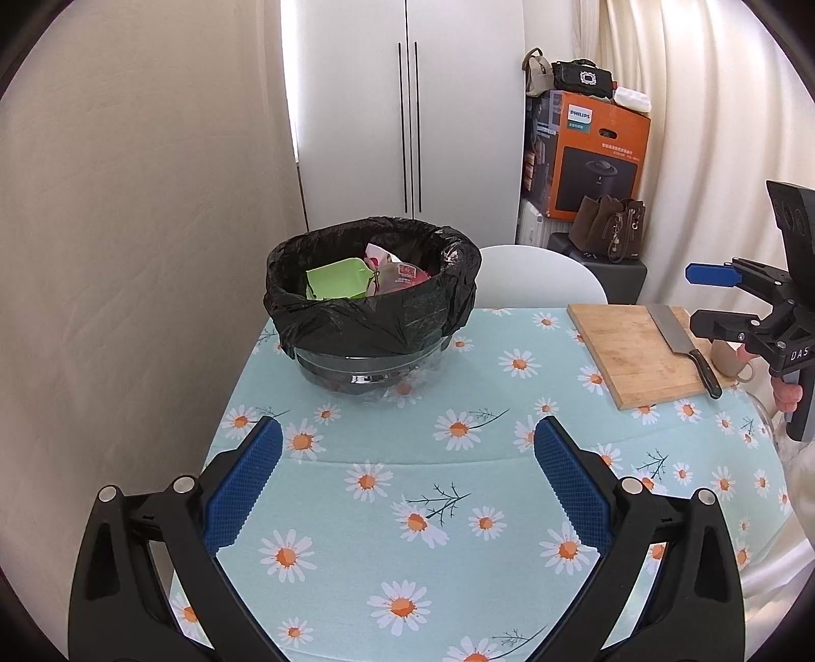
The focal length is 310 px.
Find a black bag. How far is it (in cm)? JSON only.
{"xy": [406, 320], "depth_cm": 30.8}
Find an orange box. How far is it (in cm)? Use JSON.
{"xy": [584, 145], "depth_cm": 87.0}
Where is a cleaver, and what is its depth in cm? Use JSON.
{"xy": [675, 338], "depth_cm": 45.6}
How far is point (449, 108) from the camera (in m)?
1.044
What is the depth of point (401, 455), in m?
0.357
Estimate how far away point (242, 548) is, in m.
0.253
